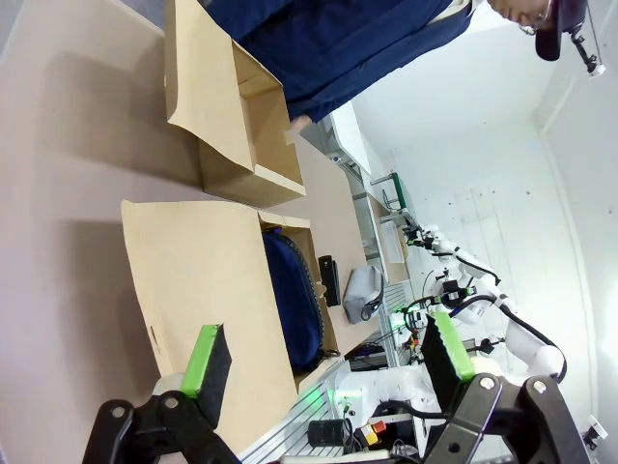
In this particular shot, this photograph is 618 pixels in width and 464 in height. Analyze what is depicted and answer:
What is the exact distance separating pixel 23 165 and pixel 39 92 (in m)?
0.08

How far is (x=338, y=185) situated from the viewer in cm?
122.1

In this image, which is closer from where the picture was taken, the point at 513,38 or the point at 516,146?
the point at 513,38

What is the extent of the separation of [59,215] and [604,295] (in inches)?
157.40

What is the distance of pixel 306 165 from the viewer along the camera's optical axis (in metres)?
0.94

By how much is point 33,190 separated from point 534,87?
400.7 centimetres

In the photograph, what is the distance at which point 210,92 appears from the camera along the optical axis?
34.8 centimetres

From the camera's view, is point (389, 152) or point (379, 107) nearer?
point (379, 107)

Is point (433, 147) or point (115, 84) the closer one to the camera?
point (115, 84)

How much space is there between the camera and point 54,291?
248mm

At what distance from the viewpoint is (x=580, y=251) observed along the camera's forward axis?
2962mm

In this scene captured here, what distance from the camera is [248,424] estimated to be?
305 millimetres

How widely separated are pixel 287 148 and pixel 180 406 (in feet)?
1.86

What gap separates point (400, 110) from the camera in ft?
10.71

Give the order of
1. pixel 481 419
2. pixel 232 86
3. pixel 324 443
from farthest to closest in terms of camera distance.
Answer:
pixel 324 443 > pixel 232 86 > pixel 481 419

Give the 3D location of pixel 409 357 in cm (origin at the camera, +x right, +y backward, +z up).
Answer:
(89.5, -289.5, -106.2)

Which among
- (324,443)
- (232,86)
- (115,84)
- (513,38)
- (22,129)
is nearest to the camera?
(22,129)

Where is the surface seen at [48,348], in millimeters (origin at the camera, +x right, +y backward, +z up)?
(-220, -228, -94)

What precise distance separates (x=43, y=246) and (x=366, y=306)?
80.6 cm

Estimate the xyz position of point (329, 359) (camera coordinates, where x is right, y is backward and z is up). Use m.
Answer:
(0.034, -0.540, -0.196)

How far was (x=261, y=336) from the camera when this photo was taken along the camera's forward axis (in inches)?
14.80

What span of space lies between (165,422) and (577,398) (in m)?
4.33

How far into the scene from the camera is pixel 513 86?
289.1 cm
